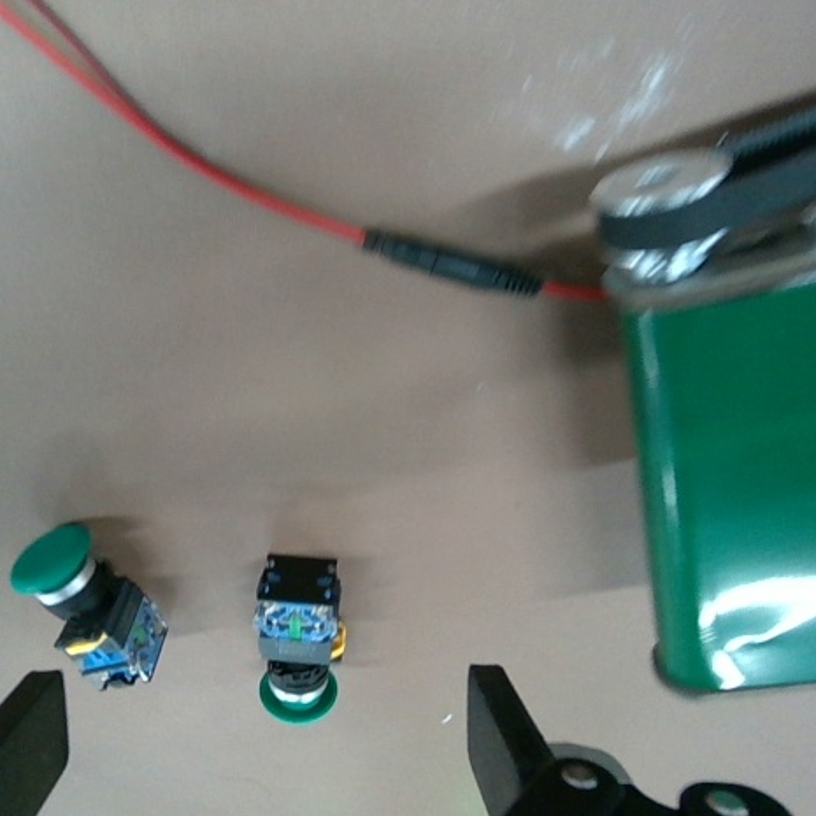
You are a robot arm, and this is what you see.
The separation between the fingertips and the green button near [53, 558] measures 0.17 meters.
